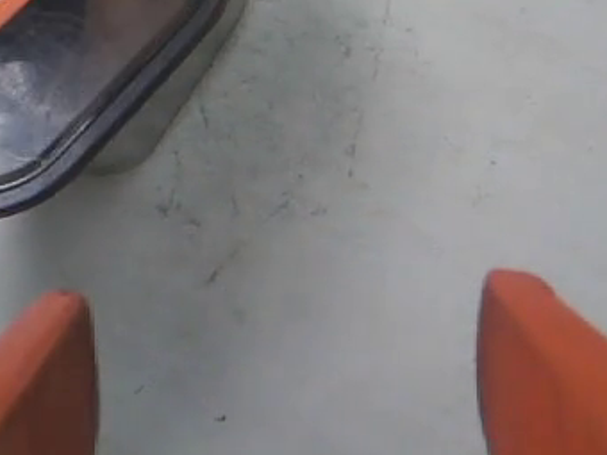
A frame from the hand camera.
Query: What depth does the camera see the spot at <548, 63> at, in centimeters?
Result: The spot at <548, 63> sits about 39.2 centimeters away.
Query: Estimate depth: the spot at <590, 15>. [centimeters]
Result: Close to 39.4 centimeters.
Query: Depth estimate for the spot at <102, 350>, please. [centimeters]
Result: 40.1 centimeters from the camera.
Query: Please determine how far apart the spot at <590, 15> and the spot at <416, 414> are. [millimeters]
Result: About 191 millimeters.
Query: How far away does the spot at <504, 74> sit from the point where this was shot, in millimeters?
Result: Close to 394 millimeters.
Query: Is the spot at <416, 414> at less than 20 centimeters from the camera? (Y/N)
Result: N.
